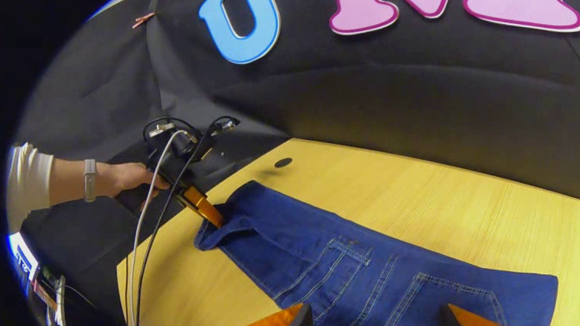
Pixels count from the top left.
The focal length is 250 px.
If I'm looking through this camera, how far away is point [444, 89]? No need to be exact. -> 13 in
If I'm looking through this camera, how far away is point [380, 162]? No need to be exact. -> 22 in
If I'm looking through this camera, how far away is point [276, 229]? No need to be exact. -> 17 in
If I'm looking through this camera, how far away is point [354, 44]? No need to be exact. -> 15 in
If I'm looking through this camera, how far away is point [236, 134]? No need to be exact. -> 36 in
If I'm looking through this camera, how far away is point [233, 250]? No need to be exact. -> 17 in
